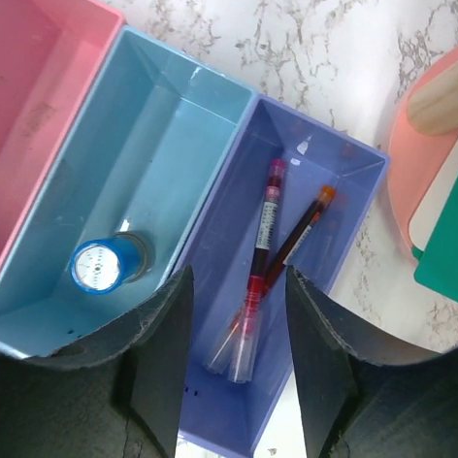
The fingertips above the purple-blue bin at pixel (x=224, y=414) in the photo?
Yes.
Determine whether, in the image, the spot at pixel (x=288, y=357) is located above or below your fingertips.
The spot at pixel (x=288, y=357) appears below the fingertips in the image.
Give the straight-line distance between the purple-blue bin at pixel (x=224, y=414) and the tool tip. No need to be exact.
The straight-line distance between the gripper tips and the purple-blue bin at pixel (x=224, y=414) is 10cm.
